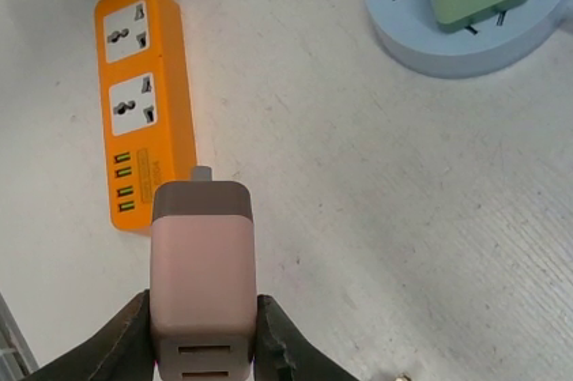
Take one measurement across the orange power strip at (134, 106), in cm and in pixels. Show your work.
Actual span ≈ 5.6 cm
Opposite edges: (103, 109), (190, 101)
Apparent span = √((190 - 103)² + (109 - 101)²) = 87 px
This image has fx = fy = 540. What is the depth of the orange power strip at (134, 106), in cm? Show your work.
Depth = focal length × actual span / apparent span = 540 × 5.6 / 87 = 34.8 cm
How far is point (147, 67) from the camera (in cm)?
33.0
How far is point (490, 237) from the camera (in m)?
0.268
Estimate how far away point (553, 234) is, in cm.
25.6
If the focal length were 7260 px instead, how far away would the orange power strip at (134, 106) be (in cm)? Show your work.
Depth = focal length × actual span / apparent span = 7260 × 5.6 / 87 = 467.3 cm
